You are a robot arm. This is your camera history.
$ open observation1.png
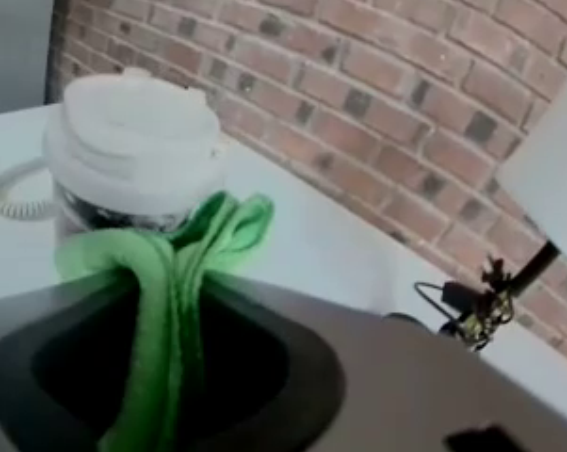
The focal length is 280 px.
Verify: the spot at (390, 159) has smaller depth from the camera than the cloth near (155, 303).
no

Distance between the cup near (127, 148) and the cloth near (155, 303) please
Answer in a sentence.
From the cup near (127, 148) to the cloth near (155, 303) it is 0.059 m.

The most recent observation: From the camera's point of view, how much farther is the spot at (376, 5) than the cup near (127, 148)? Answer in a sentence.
Depth-wise, the spot at (376, 5) exceeds the cup near (127, 148) by 0.287 m.

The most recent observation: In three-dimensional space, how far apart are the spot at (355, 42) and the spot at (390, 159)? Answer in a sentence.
Between the spot at (355, 42) and the spot at (390, 159), the distance is 0.200 m.

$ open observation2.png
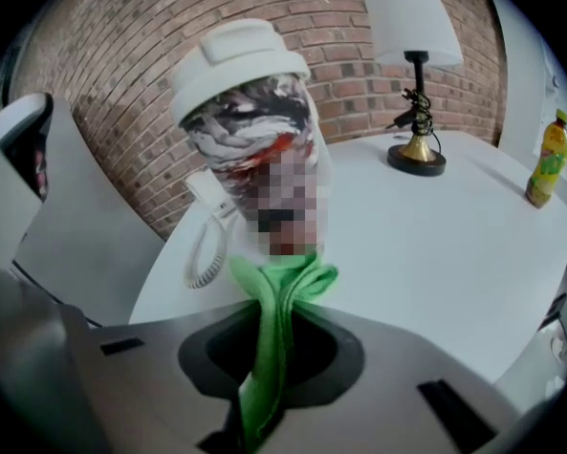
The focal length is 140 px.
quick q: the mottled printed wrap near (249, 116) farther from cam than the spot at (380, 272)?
no

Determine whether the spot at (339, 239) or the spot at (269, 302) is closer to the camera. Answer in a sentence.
Of the spot at (339, 239) and the spot at (269, 302), the shallower in depth is the spot at (269, 302).

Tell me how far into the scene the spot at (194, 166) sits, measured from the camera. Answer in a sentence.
The image puts the spot at (194, 166) at a depth of 0.475 m.

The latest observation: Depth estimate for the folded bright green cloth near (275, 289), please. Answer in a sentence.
Seen from the camera, the folded bright green cloth near (275, 289) lies at a depth of 0.111 m.

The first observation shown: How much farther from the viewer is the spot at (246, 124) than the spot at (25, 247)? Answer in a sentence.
The camera's distance to the spot at (246, 124) is greater than its distance to the spot at (25, 247) by 0.338 m.

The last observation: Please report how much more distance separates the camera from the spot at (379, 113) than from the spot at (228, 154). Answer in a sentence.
The difference in camera distance, the spot at (379, 113) minus the spot at (228, 154), is 0.318 m.

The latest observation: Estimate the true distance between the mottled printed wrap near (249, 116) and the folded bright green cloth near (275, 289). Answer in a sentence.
The mottled printed wrap near (249, 116) and the folded bright green cloth near (275, 289) are 0.114 m apart.

